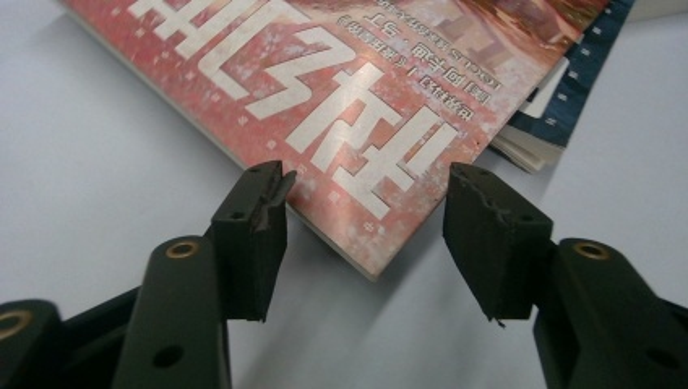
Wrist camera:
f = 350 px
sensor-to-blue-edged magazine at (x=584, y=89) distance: 13 centimetres.
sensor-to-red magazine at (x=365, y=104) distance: 11 centimetres.
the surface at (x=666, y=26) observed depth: 19 centimetres.
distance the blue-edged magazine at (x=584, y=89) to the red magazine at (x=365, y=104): 8 centimetres.
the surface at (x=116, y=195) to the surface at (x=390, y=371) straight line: 11 centimetres.
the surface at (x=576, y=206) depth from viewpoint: 13 centimetres.
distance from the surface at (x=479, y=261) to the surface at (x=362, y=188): 4 centimetres.
